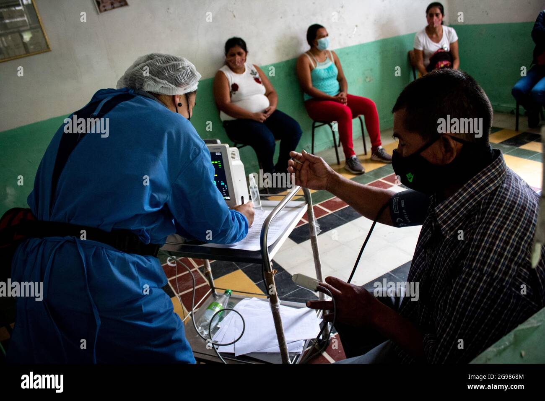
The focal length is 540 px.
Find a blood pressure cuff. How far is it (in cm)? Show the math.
Location: (408, 208)
Opposite edges: (390, 216), (429, 199)
Size in the image = sqrt((429 - 390)**2 + (216 - 199)**2) = 43 px
True size ~ 12.6 cm
Depth = focal length * true size / size in the image = 540 * 12.6 / 43 = 158.2 cm
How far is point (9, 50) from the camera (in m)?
2.711
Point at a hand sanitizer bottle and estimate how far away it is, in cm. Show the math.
Location: (254, 192)
Opposite edges: (250, 174), (258, 208)
Size in the image = sqrt((258 - 250)**2 + (208 - 174)**2) = 35 px
True size ~ 12.8 cm
Depth = focal length * true size / size in the image = 540 * 12.8 / 35 = 197.5 cm
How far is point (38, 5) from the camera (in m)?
2.733
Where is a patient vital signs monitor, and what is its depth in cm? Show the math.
Location: (229, 173)
Opposite edges: (217, 141), (239, 204)
Size in the image = sqrt((239 - 217)**2 + (204 - 141)**2) = 67 px
True size ~ 22.6 cm
Depth = focal length * true size / size in the image = 540 * 22.6 / 67 = 182.1 cm
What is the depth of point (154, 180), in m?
1.389
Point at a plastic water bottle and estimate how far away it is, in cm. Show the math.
Location: (211, 312)
Opposite edges: (200, 333), (229, 290)
Size in the image = sqrt((229 - 200)**2 + (333 - 290)**2) = 52 px
True size ~ 20.6 cm
Depth = focal length * true size / size in the image = 540 * 20.6 / 52 = 213.9 cm
